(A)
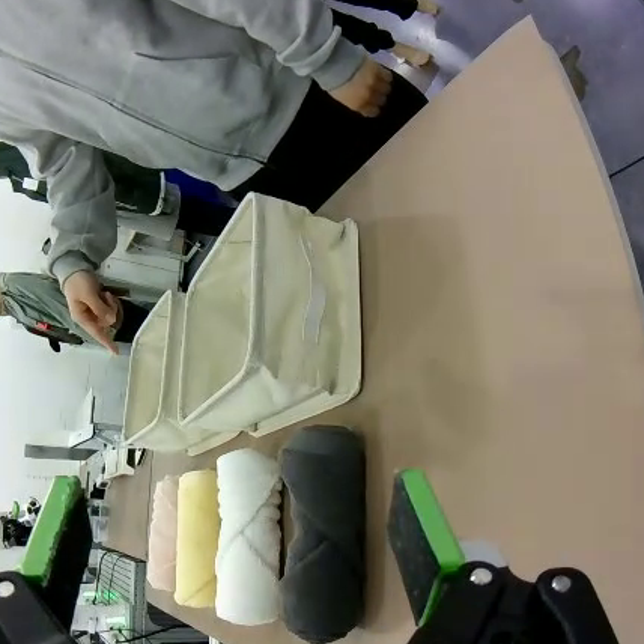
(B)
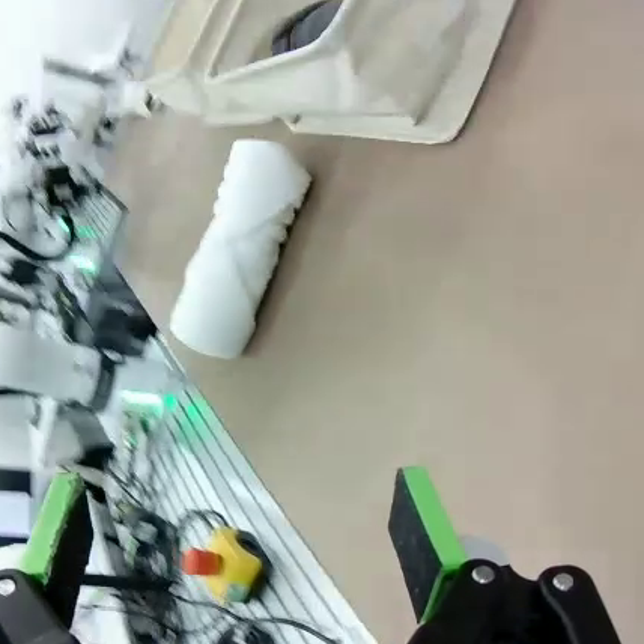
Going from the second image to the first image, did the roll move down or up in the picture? Down.
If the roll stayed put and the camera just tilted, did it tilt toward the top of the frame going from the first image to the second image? No.
